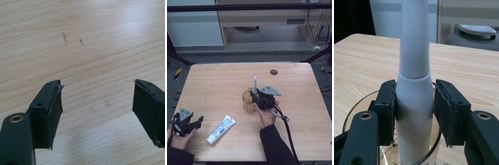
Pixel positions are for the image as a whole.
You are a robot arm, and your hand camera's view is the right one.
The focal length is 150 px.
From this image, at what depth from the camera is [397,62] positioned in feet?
1.218

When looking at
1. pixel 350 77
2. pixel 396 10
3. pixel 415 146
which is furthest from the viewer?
pixel 396 10

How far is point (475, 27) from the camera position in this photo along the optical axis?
1667 millimetres

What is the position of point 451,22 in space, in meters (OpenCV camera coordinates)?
(0.294, -0.515, 1.304)

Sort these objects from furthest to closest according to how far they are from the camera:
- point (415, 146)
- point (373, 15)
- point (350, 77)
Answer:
point (373, 15) > point (350, 77) > point (415, 146)

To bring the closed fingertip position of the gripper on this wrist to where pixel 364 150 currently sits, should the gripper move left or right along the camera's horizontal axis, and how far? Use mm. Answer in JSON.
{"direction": "left", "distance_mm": 16}

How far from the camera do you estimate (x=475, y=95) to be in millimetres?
272

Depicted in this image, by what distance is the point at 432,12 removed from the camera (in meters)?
1.287

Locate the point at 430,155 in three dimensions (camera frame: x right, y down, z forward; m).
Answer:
(0.007, 0.038, 0.078)

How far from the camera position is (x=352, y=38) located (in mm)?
511

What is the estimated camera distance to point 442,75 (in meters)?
0.319

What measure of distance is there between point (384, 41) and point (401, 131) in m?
0.417

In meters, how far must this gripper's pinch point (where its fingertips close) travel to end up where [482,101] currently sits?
0.186

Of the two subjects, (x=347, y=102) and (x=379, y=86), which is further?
(x=379, y=86)

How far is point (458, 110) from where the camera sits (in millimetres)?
74

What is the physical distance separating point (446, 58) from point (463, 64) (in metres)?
0.045

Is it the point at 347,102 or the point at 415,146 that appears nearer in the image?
the point at 415,146

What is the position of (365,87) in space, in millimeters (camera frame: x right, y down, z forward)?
(-105, 11, 301)

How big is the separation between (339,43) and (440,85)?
499 millimetres

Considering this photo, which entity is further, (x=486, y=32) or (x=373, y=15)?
(x=486, y=32)

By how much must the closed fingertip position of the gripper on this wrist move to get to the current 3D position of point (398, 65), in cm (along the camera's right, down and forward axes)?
(-4.3, -4.7, 24.5)

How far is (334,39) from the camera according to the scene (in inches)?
50.74

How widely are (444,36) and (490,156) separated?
159.6 cm

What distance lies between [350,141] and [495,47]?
1.704m

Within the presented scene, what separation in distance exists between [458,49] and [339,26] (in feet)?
4.182

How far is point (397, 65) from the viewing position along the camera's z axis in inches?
14.25

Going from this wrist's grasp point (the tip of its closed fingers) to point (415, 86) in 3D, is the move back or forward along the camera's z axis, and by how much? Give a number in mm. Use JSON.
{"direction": "back", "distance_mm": 29}
